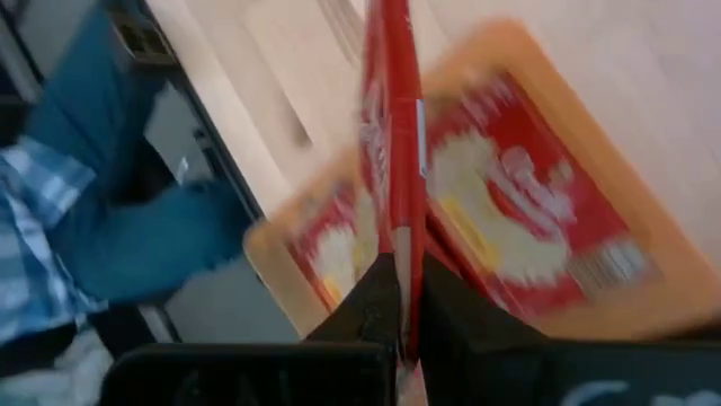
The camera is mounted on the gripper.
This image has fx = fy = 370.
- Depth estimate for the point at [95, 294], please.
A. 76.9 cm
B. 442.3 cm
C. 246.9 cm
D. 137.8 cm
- A
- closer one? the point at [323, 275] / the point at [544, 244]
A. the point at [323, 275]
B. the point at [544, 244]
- B
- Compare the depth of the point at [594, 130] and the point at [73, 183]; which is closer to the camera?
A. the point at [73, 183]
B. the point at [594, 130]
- B
